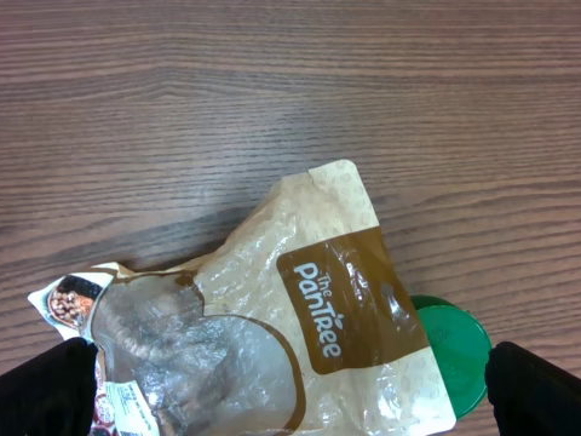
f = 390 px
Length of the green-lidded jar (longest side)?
2.3 inches.

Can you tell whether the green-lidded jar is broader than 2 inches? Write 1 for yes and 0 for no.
0

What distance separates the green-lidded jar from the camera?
8.3 inches.

